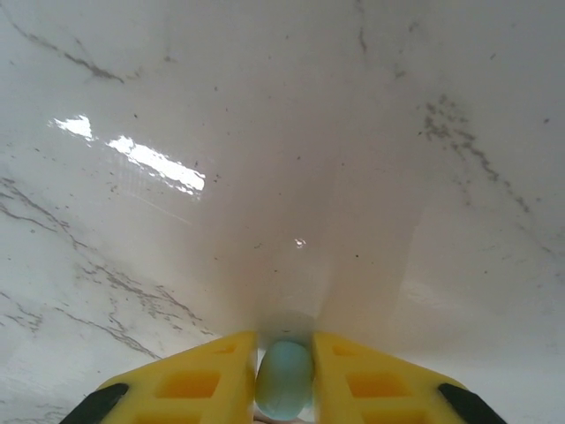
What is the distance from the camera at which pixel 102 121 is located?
0.065 metres

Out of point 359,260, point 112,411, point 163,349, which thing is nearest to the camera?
point 112,411

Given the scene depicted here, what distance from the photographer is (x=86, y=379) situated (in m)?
0.113

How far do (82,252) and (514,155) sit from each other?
0.095m

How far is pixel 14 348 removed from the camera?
108 millimetres

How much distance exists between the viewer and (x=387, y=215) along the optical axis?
0.229 feet

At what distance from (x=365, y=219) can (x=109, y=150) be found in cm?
5.3

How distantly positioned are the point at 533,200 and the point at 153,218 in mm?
77

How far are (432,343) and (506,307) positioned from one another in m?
0.020

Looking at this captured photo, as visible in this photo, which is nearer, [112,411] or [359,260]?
[112,411]

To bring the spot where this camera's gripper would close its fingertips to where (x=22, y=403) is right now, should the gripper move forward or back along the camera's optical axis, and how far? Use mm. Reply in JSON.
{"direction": "forward", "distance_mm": 32}

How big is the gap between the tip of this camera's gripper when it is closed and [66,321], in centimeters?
6.4

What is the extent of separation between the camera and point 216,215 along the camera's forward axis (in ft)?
0.242

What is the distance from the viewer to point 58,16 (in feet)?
0.184

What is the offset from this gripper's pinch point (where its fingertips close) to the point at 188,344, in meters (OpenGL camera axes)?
(-0.028, -0.002, -0.005)

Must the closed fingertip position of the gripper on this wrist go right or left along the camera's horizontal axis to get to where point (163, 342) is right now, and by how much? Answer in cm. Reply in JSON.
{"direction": "left", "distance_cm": 3.6}

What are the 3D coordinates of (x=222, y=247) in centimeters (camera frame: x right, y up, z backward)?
(-1.4, -0.8, -7.8)

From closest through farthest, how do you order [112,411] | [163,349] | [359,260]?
[112,411] → [359,260] → [163,349]

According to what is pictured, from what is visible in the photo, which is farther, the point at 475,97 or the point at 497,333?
the point at 497,333

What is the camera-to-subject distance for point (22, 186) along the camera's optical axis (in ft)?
0.246

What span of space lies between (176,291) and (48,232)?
33 millimetres

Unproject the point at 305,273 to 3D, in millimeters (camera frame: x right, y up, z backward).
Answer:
(5, -14, -80)

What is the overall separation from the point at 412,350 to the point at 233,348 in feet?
0.155

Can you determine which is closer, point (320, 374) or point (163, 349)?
point (320, 374)

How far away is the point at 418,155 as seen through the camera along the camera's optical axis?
0.062 m

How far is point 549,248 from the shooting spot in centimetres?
7.0

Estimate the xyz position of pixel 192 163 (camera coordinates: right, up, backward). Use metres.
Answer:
(-0.018, 0.009, -0.068)
